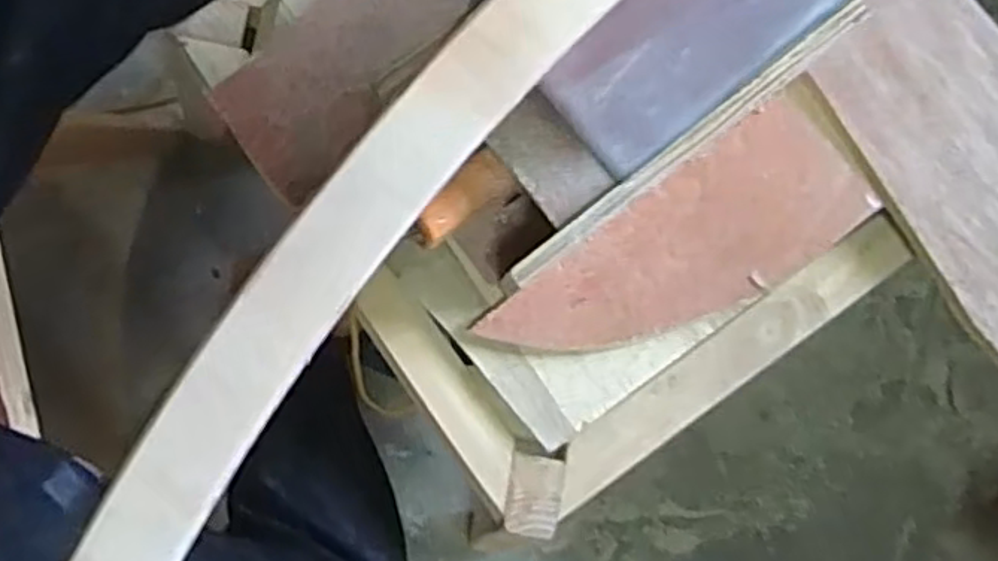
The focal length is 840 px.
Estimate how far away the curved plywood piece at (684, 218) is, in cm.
54.0
